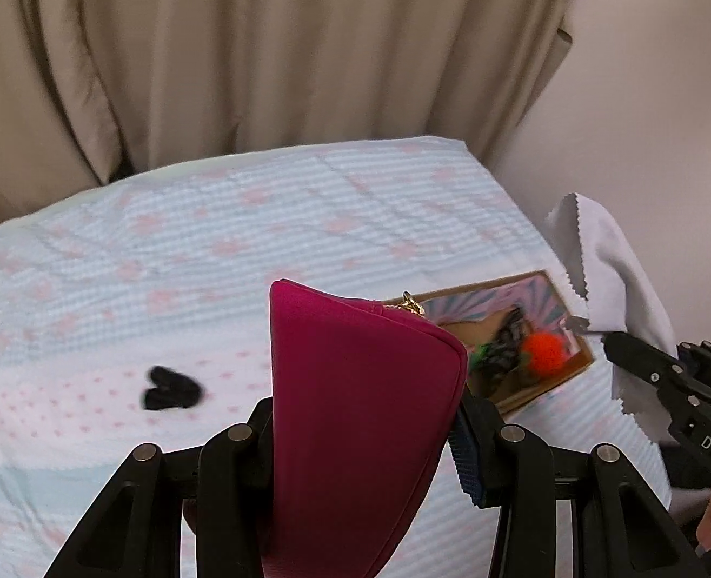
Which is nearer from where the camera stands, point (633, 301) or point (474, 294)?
point (633, 301)

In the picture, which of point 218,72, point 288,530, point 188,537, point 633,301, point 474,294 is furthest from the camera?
point 218,72

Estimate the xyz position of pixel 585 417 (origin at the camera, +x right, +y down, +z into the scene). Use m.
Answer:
(0.374, 0.214, 0.425)

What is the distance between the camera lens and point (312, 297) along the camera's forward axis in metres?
0.087

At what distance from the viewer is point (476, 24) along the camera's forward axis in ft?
1.920

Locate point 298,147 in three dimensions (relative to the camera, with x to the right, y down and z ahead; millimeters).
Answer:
(-118, -283, 626)

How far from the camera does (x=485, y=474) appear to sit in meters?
0.065

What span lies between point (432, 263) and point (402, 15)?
540mm

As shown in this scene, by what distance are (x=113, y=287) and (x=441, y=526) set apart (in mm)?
597

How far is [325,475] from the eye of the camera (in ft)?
0.238

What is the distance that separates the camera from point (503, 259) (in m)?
0.589

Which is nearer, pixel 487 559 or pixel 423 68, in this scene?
pixel 487 559

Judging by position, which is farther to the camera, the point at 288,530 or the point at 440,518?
the point at 440,518

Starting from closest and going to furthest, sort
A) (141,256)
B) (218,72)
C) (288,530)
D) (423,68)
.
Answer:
(288,530), (141,256), (218,72), (423,68)

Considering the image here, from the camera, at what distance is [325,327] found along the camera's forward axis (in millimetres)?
84

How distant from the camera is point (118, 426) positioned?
1.115 feet

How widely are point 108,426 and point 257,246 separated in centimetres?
36.7

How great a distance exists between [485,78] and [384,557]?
0.970m

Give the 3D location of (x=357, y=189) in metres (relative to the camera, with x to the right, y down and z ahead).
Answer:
(0.003, -0.186, 0.610)

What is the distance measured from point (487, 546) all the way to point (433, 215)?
0.573 metres

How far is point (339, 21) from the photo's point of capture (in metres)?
0.518

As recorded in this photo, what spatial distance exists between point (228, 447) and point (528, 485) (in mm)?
71

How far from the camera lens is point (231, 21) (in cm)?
46.9
